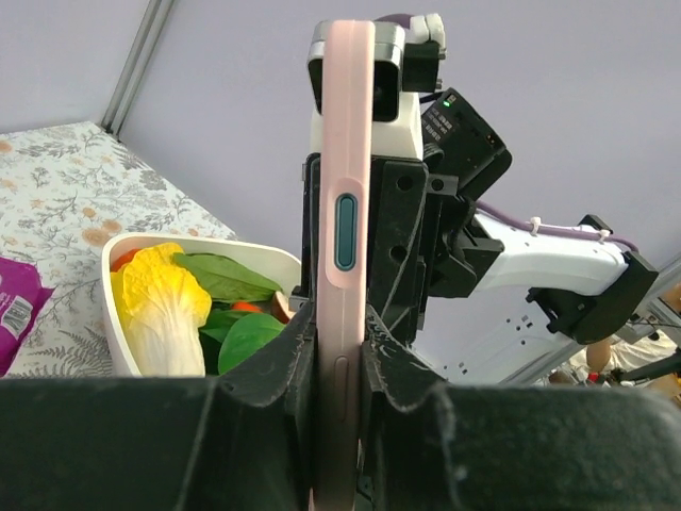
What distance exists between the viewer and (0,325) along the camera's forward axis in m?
0.389

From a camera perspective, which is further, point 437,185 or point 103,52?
point 103,52

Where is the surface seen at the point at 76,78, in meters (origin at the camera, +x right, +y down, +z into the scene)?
(-0.467, -0.318, 0.720)

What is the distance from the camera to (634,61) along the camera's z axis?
63.9 centimetres

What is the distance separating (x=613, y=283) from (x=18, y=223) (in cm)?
73.6

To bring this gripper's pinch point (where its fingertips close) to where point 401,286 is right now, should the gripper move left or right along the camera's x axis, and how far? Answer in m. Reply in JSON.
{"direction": "right", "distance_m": 0.032}

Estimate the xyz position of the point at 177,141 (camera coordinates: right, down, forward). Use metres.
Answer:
(-0.345, -0.248, 0.865)

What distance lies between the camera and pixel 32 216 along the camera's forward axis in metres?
0.576

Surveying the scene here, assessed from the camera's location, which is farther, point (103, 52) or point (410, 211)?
point (103, 52)

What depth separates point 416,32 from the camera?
0.185m

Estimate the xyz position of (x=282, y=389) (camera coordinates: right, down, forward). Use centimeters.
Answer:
(-1.1, 2.3, 7.3)

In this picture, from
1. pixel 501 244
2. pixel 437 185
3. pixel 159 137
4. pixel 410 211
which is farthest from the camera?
pixel 159 137

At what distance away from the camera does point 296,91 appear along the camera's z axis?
2.540ft

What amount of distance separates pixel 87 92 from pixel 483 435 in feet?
3.073

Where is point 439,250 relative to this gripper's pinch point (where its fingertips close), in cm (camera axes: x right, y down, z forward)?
(7.4, -2.6, 15.7)

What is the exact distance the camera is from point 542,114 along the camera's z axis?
27.46 inches

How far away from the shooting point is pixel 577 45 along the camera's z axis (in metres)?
0.647

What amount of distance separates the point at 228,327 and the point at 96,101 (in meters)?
0.577

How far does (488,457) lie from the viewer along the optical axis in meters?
0.030

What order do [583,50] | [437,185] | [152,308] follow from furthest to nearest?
[583,50], [152,308], [437,185]

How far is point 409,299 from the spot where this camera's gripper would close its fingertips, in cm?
7.8

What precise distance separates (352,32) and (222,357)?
1.508 feet

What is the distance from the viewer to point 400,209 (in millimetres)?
194

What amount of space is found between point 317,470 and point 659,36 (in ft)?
2.645

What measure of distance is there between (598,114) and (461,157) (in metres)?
0.564

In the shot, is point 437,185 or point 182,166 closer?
point 437,185

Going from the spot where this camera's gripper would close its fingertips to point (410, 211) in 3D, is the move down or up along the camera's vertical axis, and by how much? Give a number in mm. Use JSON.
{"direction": "up", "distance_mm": 42}
